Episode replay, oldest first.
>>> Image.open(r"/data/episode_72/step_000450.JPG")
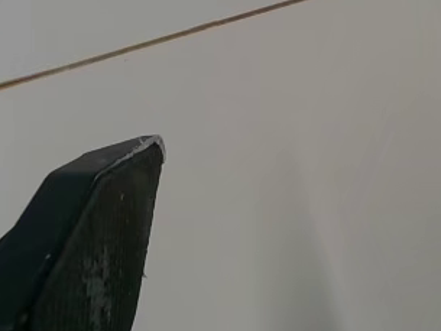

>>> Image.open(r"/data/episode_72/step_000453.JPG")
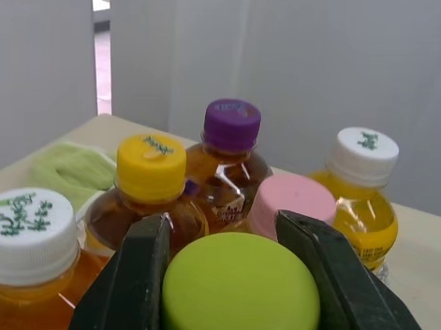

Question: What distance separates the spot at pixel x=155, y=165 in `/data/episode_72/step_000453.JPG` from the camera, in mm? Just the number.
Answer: 146

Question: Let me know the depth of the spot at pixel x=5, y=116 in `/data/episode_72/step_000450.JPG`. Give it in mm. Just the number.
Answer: 279

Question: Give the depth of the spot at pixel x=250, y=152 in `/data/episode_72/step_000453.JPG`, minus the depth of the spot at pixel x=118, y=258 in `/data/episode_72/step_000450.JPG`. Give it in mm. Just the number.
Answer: 121

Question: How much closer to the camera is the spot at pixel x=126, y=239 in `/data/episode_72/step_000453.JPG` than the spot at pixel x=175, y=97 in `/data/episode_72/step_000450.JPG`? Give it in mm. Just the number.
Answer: 175

